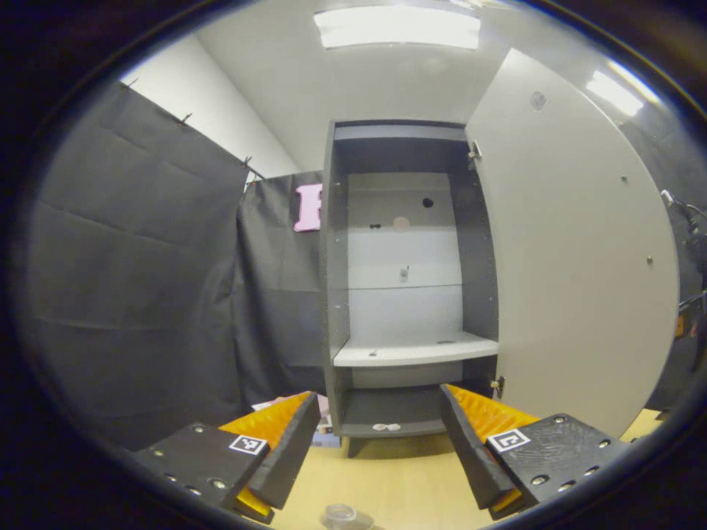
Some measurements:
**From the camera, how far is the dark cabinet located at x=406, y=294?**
The depth is 73.9 centimeters.

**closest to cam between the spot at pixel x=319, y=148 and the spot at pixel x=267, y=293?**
The spot at pixel x=267, y=293, by the look of it.

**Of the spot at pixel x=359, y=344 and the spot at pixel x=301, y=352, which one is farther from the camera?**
The more distant is the spot at pixel x=301, y=352.

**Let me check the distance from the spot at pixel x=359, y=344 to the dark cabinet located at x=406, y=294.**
My estimate is 24.6 centimeters.

